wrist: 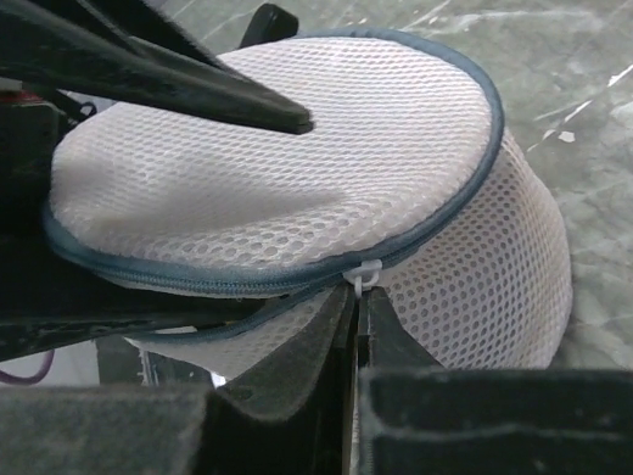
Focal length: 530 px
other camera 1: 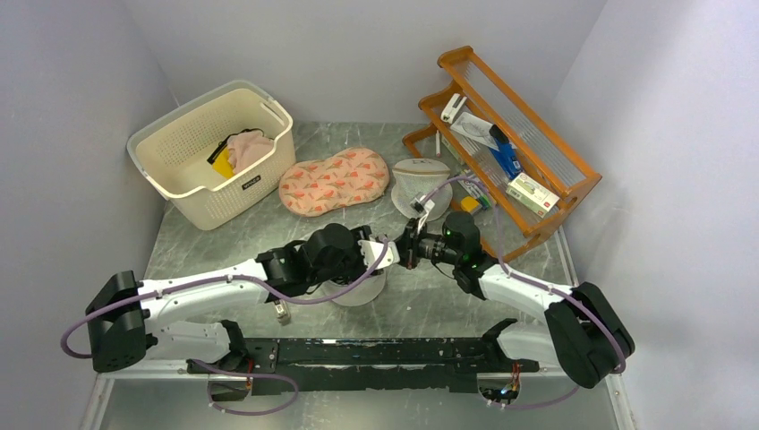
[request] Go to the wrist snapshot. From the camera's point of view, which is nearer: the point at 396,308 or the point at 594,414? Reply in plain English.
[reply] The point at 594,414 is closer to the camera.
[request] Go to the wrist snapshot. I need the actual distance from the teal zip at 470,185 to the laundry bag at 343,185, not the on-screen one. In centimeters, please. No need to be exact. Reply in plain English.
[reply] They're about 4 cm apart.
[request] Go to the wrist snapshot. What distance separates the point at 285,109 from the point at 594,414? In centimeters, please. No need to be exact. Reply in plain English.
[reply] Close to 11 cm.
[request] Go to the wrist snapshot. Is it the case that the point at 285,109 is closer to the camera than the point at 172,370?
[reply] Yes
